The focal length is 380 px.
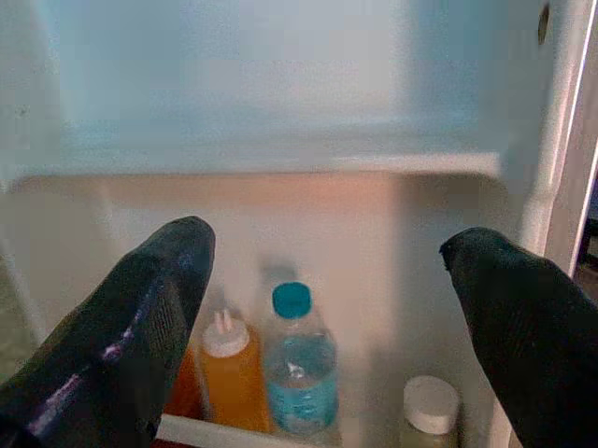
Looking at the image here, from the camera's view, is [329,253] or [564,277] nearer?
[564,277]

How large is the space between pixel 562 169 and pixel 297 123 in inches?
5.42

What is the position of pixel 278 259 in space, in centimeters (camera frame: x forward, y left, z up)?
(29.0, 1.4, -2.8)

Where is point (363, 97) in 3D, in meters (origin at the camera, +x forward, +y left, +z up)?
(0.212, -0.038, 0.071)

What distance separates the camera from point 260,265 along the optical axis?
0.973ft

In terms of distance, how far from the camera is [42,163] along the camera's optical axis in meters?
0.244

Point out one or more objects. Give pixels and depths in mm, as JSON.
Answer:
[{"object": "white-capped jar", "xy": [428, 411], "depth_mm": 247}]

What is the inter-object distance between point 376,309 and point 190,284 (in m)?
0.224

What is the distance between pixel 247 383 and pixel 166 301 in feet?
0.837

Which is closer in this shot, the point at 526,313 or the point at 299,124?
the point at 526,313

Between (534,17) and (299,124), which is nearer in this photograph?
(534,17)

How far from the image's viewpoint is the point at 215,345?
0.293 metres

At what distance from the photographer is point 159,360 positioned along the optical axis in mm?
68

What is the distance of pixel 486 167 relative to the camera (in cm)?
15.7

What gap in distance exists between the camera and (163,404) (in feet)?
0.231

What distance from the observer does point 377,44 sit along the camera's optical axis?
201 mm

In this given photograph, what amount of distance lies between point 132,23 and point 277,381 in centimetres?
26.7

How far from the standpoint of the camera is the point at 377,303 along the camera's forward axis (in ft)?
0.920
